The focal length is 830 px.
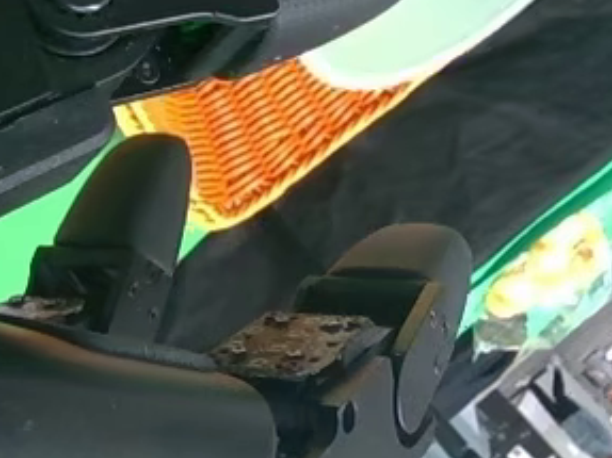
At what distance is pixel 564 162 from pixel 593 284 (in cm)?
17.5

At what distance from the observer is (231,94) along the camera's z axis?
49.1 centimetres

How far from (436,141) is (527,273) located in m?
0.20

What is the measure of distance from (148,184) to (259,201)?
34.8cm

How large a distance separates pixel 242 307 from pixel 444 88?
0.37 metres

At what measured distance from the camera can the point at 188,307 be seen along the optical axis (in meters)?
1.00

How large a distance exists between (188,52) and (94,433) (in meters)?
0.05

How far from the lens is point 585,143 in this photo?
0.98 metres

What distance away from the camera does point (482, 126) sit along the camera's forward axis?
3.348 ft

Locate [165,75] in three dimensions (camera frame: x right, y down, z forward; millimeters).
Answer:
(-17, -18, 96)

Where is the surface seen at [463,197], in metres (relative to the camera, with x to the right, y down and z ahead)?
(0.189, -0.039, 1.003)

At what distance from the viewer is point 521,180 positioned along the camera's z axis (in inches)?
38.94

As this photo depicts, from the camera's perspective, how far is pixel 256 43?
96 millimetres

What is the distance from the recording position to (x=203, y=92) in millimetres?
493

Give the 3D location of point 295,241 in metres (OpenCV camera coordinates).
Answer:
(-0.014, 0.015, 1.024)

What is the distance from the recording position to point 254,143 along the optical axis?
1.611 feet

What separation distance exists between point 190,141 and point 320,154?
76mm

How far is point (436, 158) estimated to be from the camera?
3.363 ft
